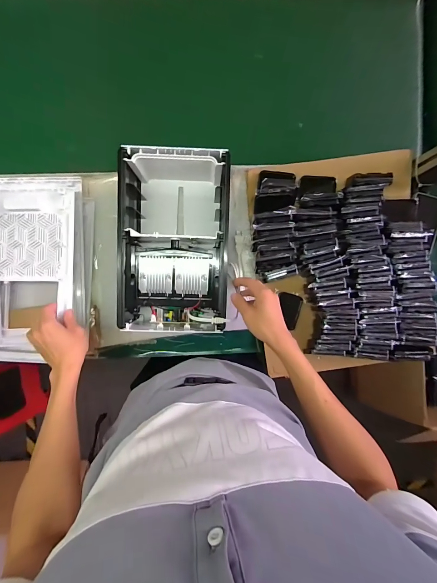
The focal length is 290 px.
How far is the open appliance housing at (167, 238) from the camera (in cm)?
62.3
